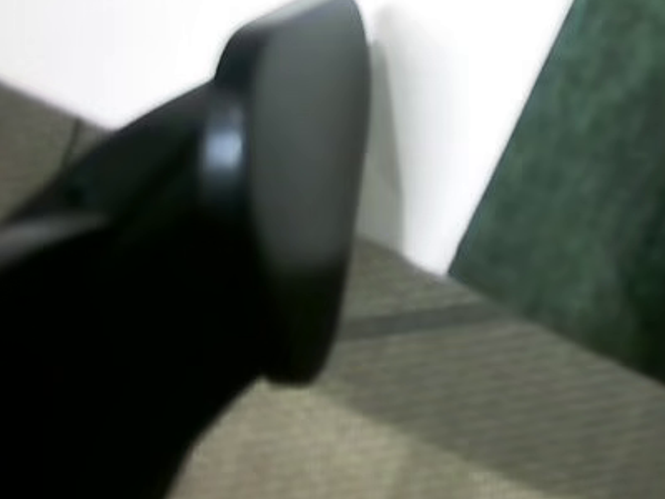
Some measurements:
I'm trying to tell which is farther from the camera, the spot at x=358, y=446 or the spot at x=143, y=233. spot at x=358, y=446
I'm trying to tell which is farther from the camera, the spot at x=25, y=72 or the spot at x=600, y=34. spot at x=25, y=72
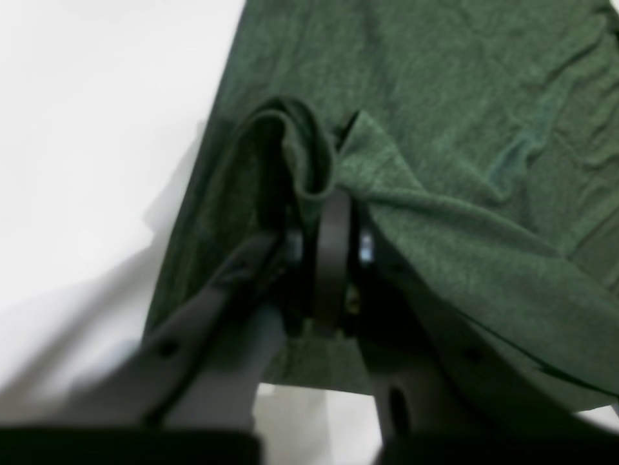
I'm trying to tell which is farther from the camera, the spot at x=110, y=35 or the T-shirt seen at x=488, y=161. T-shirt seen at x=488, y=161
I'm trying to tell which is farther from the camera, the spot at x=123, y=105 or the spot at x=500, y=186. spot at x=500, y=186
